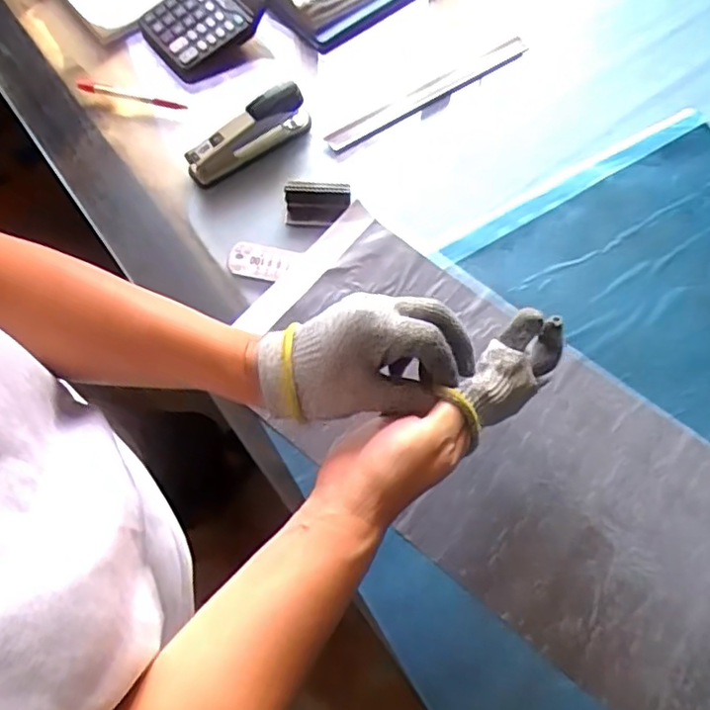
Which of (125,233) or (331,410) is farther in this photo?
(125,233)

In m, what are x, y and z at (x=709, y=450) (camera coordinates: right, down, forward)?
(0.330, 0.089, 0.587)

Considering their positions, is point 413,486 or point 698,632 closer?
point 413,486

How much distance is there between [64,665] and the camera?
260 millimetres

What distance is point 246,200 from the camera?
2.416 ft

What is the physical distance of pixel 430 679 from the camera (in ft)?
1.690

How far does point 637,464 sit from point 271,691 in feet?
1.315

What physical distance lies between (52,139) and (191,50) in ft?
0.687

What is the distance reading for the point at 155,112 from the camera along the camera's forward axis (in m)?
0.791

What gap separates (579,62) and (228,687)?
2.570ft

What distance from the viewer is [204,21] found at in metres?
0.820

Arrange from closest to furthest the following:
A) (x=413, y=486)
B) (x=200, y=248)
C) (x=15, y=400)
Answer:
1. (x=15, y=400)
2. (x=413, y=486)
3. (x=200, y=248)

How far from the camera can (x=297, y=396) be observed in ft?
1.317

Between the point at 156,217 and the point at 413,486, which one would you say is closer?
the point at 413,486

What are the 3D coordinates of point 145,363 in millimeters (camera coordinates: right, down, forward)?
(-137, 5, 413)

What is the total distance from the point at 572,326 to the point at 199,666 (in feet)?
1.552

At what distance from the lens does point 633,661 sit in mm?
521

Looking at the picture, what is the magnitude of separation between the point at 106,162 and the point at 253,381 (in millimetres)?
488

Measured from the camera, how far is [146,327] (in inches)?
16.39

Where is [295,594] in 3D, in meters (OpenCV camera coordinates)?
(-0.033, 0.133, 0.351)

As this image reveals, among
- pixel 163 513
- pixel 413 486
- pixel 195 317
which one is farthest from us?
pixel 163 513

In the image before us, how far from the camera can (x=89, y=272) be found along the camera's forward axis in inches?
16.99

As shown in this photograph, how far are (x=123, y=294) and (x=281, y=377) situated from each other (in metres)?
0.129
